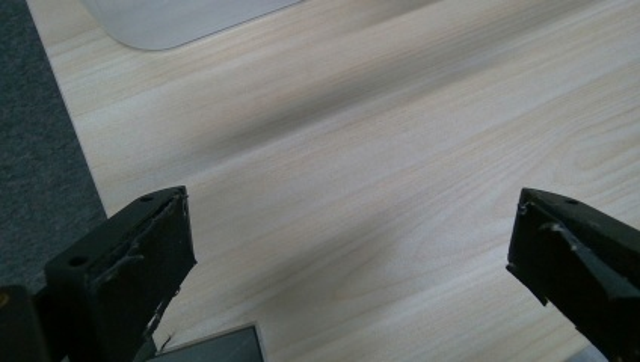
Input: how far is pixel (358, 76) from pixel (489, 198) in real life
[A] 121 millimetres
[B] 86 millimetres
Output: [B] 86 millimetres
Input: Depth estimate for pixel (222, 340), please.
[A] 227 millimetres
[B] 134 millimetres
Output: [B] 134 millimetres
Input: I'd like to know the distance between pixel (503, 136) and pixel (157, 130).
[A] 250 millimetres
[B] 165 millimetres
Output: [B] 165 millimetres
